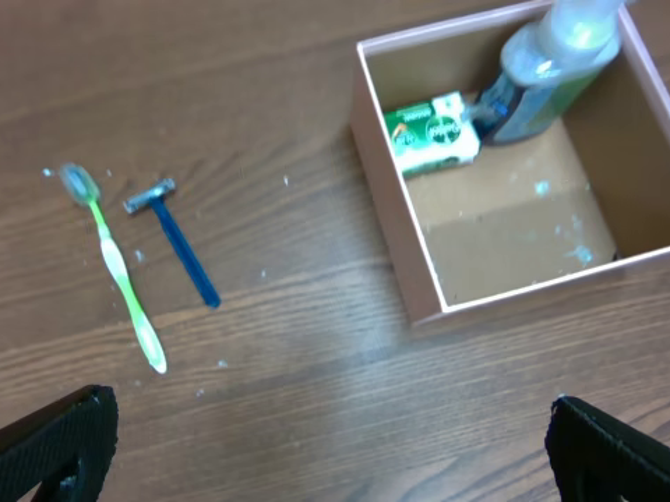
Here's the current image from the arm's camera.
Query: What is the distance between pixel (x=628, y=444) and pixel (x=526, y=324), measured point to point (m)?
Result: 0.310 m.
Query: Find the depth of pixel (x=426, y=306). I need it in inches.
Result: 11.7 in.
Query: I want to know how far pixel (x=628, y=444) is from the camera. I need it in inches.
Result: 2.8 in.
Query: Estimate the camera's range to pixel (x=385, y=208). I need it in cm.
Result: 34.4 cm.
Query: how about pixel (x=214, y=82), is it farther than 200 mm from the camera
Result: Yes.
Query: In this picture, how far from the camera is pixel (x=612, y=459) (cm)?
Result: 7.4 cm.
